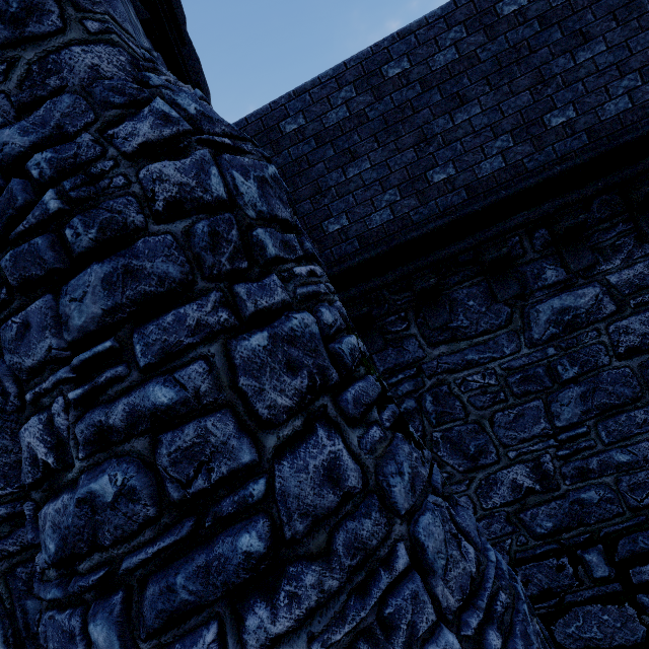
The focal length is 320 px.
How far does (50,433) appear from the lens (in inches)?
84.7

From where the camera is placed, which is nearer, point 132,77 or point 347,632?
point 347,632

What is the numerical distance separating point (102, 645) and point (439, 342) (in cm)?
450

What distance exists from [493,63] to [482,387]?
429 cm

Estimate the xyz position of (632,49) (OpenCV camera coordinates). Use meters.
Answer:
(3.66, -3.27, 3.86)

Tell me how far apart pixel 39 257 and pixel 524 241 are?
17.6ft

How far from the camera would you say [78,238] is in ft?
6.92

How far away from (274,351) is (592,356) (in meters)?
4.76

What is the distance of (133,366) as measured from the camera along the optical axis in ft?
6.86

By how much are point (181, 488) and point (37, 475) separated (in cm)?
115

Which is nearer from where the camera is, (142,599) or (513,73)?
(142,599)

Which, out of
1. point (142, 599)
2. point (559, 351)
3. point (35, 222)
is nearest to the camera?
point (142, 599)

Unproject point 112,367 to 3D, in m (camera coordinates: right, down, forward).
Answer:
(-1.37, 0.28, 2.09)

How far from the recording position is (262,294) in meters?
2.29

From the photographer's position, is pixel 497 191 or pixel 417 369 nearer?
pixel 497 191

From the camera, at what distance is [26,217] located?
2.17 metres

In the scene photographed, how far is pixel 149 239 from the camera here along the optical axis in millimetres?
2178

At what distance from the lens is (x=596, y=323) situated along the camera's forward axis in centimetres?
454

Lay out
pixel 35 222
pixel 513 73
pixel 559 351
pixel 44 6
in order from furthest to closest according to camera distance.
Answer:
pixel 559 351
pixel 513 73
pixel 44 6
pixel 35 222

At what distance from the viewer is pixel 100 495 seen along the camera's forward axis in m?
1.91

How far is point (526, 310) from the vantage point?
4652mm

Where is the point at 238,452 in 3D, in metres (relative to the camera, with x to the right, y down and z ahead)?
(-0.52, 0.77, 1.95)

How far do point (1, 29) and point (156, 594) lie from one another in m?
4.09
